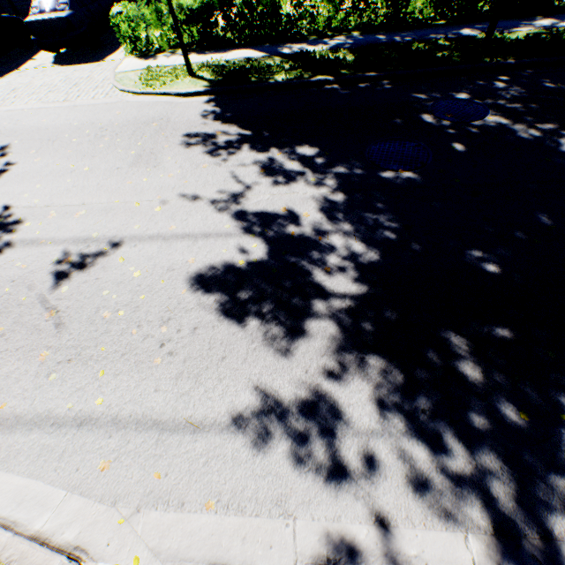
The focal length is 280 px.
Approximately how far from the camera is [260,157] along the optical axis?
5.61 metres

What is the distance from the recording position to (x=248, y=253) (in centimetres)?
415

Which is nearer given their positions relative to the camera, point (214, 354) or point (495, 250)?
point (214, 354)

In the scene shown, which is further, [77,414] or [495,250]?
[495,250]

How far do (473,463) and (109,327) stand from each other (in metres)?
4.20

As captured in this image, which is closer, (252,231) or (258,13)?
(252,231)

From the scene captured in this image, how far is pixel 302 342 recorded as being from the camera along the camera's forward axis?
3.28m

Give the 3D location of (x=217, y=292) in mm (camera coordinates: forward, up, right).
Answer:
(3801, -137, -873)

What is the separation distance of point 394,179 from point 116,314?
4.78 metres

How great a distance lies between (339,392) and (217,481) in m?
1.41

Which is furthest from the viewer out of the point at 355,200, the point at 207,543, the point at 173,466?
the point at 355,200

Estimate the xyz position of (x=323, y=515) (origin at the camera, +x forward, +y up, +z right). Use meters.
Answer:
(2.37, -1.95, 0.34)

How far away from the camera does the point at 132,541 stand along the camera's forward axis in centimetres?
239

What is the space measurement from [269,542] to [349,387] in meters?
1.45

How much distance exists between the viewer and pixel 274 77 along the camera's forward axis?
7.61 metres

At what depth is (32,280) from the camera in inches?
168

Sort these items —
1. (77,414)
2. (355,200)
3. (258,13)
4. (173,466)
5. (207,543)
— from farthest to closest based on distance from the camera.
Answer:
(258,13), (355,200), (77,414), (173,466), (207,543)

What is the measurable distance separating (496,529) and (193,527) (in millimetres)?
2450

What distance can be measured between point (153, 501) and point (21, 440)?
1.66 meters

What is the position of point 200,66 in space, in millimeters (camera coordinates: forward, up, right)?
(8508, 6501, -2459)

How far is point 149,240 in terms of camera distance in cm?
453

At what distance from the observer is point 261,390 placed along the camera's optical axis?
9.87ft

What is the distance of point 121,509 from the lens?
99.4 inches
